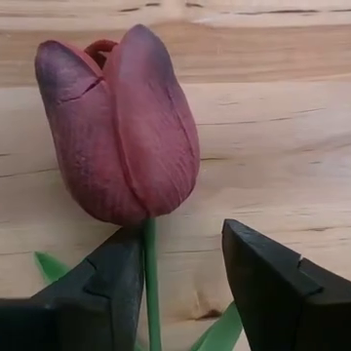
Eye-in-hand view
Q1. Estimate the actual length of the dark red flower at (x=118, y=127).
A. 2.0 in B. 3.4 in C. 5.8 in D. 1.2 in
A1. A

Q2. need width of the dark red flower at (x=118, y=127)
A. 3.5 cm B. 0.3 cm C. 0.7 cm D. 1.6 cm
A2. A

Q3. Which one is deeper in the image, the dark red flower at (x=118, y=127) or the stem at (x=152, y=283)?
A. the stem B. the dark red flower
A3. A

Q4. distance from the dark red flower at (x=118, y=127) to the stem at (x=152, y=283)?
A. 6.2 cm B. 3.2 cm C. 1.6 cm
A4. A

